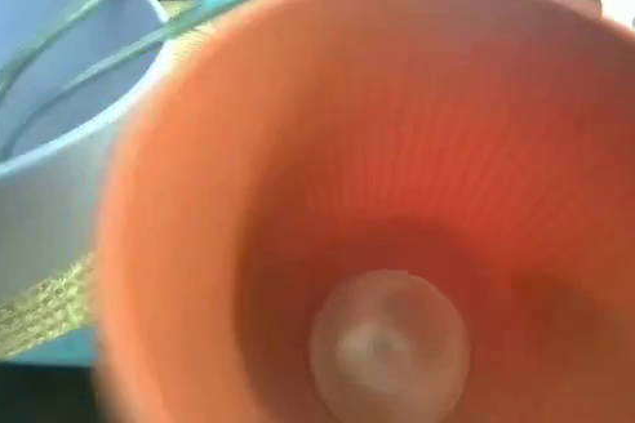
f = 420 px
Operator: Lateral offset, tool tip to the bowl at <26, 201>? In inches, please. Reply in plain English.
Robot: Laterally, the bowl at <26, 201> lies away from the gripper tips by 3.5 in to the left.
